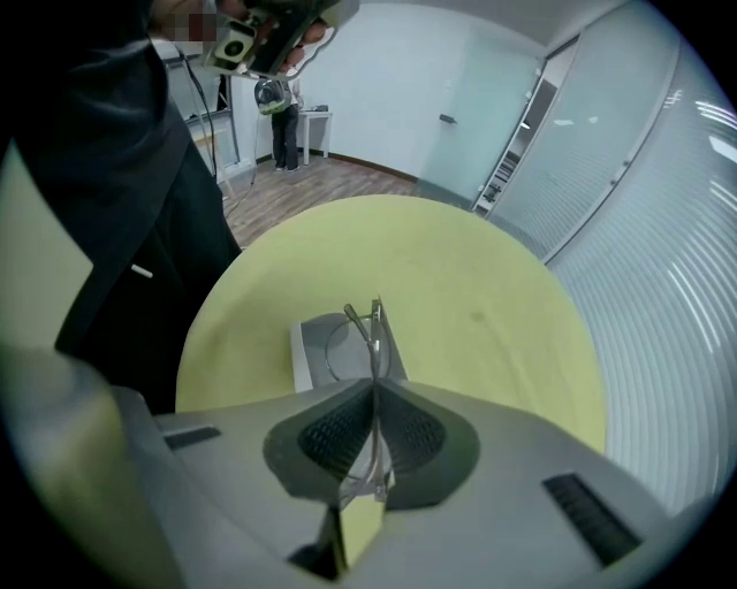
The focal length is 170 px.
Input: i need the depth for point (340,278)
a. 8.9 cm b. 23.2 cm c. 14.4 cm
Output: b. 23.2 cm
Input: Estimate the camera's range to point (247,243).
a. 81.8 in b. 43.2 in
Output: b. 43.2 in
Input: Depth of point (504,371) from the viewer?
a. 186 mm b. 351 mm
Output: a. 186 mm
